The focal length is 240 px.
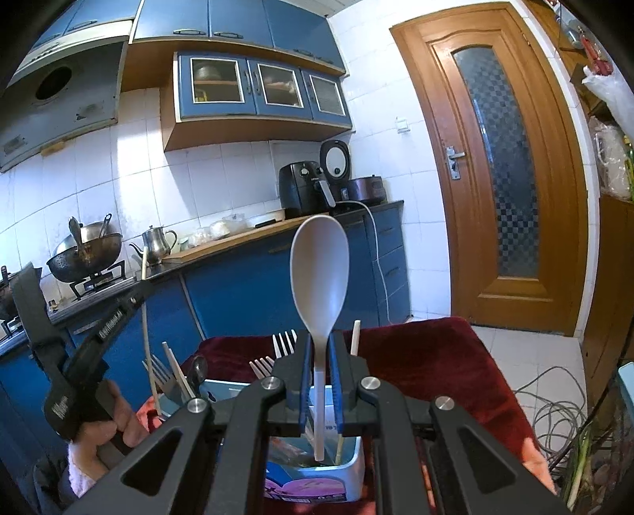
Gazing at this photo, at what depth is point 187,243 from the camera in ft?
3.031

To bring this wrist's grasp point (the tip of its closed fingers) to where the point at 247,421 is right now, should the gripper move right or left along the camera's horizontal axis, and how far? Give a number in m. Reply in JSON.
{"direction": "left", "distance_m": 0.021}

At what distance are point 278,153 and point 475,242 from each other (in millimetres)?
1255

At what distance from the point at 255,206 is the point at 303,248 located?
1.257 metres

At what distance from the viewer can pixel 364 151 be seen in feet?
4.591

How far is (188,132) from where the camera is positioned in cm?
81.2

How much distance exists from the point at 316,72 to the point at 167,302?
1488 mm

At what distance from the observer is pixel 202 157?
3.415 feet

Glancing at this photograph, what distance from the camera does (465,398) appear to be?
0.229 meters

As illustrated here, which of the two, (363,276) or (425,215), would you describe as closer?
(363,276)

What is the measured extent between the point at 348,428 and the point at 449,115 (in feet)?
4.646

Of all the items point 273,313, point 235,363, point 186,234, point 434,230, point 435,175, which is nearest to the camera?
point 235,363

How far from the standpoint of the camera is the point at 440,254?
51.34 inches

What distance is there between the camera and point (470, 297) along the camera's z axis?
1218 millimetres

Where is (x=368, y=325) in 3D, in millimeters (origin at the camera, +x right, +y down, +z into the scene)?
(262, 258, 1216)

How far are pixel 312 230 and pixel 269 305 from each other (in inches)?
27.35

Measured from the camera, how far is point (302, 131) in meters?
1.259

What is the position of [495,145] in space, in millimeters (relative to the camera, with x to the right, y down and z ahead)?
(888, -648, 838)

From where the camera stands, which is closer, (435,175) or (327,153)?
(435,175)

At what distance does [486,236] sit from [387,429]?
134.9 cm

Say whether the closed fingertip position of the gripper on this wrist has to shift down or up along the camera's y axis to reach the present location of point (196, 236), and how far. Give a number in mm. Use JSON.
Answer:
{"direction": "up", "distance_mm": 191}

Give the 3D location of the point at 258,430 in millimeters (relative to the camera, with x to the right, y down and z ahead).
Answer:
(-17, 43, 56)

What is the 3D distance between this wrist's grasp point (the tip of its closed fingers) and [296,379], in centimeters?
4.7

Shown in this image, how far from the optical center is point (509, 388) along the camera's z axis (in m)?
0.210

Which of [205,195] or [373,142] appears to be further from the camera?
[373,142]

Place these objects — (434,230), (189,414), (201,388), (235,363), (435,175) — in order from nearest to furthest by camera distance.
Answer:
(189,414) < (201,388) < (235,363) < (435,175) < (434,230)

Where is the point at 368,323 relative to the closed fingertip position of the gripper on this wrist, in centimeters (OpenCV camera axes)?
(26.0, 21.3, 108.6)
